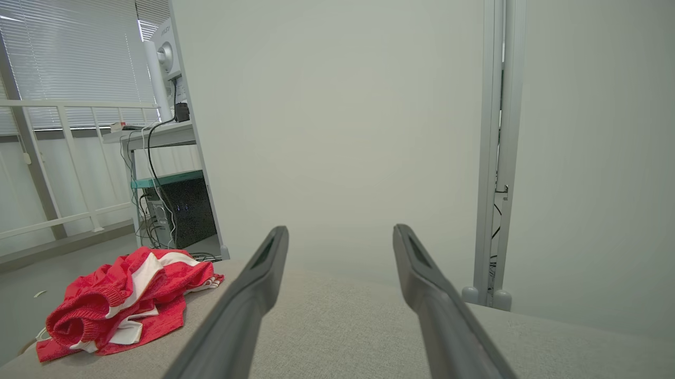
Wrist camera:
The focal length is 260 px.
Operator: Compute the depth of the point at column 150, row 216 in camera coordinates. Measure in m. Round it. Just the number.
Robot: 1.45
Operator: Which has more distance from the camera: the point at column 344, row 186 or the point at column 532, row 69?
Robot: point at column 344, row 186
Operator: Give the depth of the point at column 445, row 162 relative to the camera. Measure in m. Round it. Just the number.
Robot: 0.62
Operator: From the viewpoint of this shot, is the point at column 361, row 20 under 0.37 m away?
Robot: no
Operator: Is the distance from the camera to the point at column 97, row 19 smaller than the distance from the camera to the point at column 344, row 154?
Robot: no
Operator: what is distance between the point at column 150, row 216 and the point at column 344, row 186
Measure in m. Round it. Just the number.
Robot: 1.29
